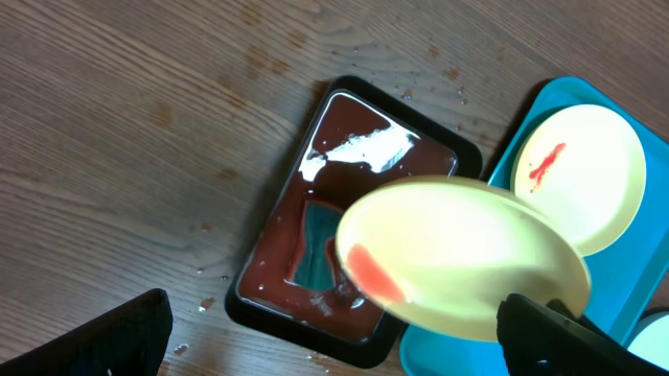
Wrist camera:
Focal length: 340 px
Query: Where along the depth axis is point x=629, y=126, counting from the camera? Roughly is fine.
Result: around 42 centimeters
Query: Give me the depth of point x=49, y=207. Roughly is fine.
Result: around 32 centimeters
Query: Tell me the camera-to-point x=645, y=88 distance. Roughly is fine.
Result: around 44 centimeters
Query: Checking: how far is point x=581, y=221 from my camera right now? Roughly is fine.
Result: around 44 centimeters
